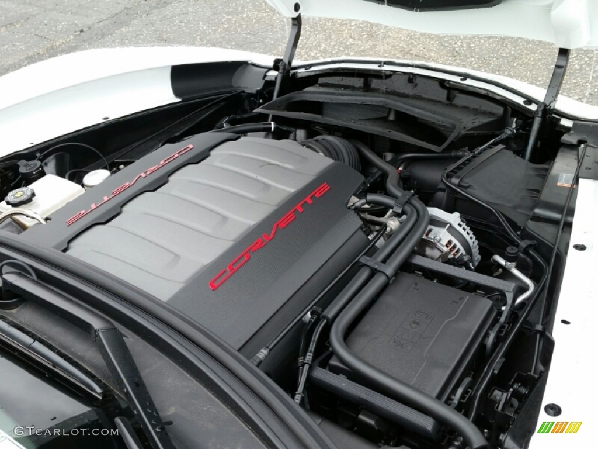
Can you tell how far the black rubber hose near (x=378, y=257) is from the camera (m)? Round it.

1.74 m

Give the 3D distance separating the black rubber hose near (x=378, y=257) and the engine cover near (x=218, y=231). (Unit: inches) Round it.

13 in

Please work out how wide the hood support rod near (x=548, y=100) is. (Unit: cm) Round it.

3 cm

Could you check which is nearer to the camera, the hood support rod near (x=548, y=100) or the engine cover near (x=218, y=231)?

The engine cover

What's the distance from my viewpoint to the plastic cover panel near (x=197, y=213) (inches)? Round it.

68 in

